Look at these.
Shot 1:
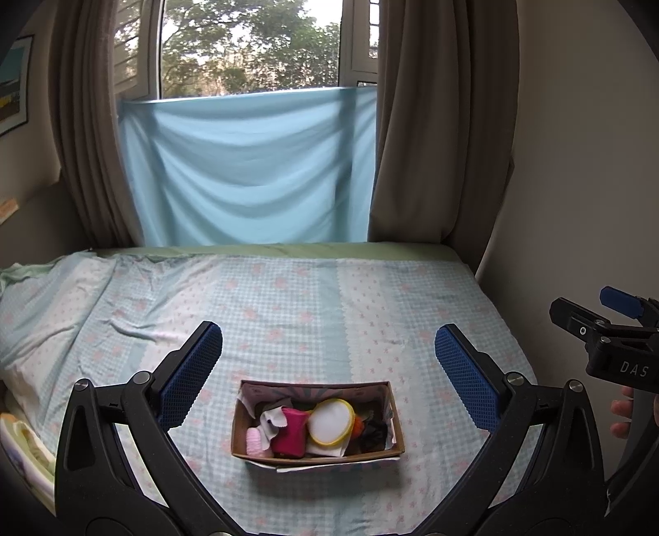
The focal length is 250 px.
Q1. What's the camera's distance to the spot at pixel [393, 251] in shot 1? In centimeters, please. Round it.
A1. 101 centimetres.

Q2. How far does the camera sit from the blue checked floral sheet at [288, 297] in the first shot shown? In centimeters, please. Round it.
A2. 79 centimetres.

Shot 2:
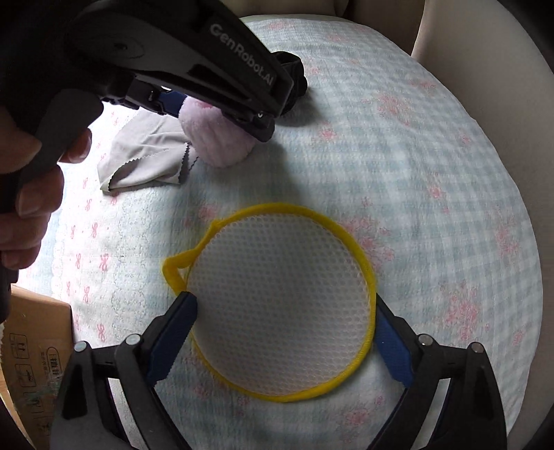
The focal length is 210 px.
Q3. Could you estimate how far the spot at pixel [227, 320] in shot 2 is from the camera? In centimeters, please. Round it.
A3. 10 centimetres.

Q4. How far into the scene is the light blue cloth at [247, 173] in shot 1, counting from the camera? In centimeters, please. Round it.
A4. 107 centimetres.

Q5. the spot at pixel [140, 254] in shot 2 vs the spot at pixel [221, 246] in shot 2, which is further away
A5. The spot at pixel [140, 254] in shot 2.

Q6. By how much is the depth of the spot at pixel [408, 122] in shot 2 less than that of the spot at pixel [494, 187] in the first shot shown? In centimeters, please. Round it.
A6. 73 centimetres.

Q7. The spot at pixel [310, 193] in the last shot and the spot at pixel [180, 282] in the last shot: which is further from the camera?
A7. The spot at pixel [310, 193] in the last shot.

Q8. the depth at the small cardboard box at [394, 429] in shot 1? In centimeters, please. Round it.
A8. 39 centimetres.

